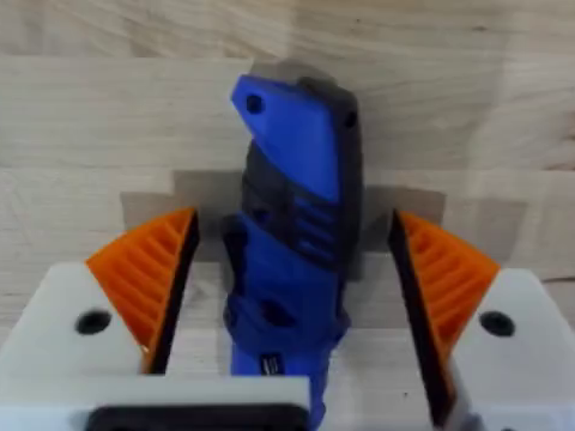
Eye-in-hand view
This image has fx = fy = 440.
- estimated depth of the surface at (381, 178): 0.19 m
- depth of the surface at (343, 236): 0.17 m
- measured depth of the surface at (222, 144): 0.18 m
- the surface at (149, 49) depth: 0.17 m
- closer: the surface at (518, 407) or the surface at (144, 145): The surface at (518, 407)
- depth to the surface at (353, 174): 0.16 m
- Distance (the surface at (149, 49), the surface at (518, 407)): 0.16 m
